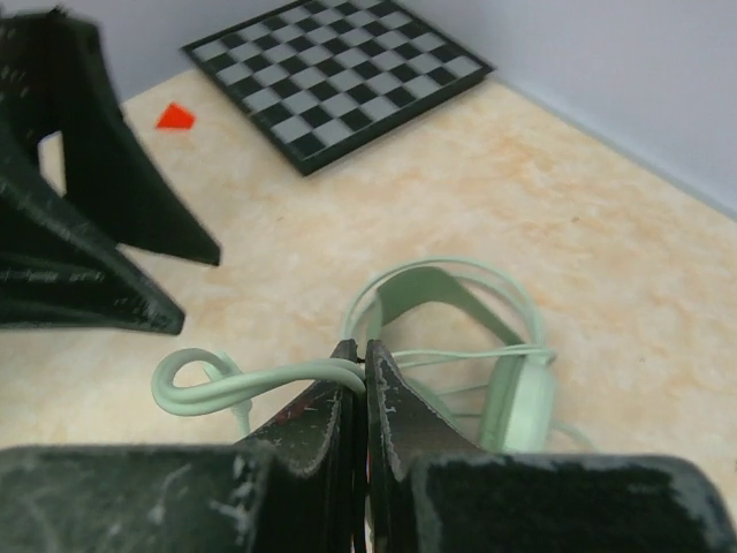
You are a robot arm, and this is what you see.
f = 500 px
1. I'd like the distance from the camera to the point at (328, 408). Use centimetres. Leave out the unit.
9.2
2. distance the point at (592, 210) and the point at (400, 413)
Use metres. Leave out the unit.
0.542
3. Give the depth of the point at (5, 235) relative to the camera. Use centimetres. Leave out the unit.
17.7
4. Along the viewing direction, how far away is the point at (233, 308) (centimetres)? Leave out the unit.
49.9
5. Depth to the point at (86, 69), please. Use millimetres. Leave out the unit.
213
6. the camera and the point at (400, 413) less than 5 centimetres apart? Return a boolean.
false
